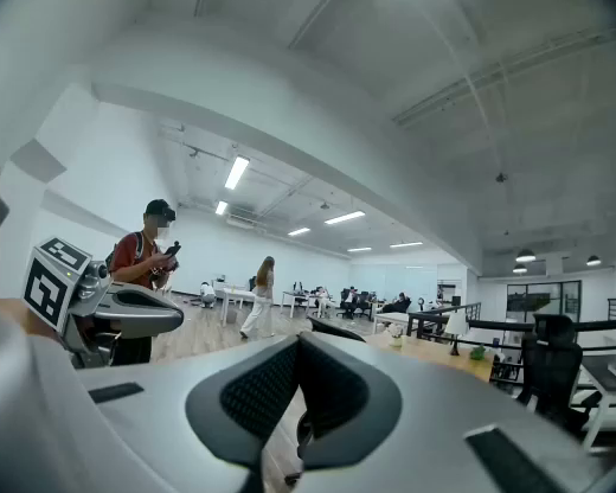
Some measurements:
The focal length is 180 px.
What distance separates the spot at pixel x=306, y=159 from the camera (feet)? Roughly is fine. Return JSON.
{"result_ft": 4}

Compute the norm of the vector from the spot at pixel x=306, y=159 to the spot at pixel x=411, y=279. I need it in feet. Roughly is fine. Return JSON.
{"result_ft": 18}

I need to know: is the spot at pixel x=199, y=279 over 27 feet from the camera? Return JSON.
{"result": false}

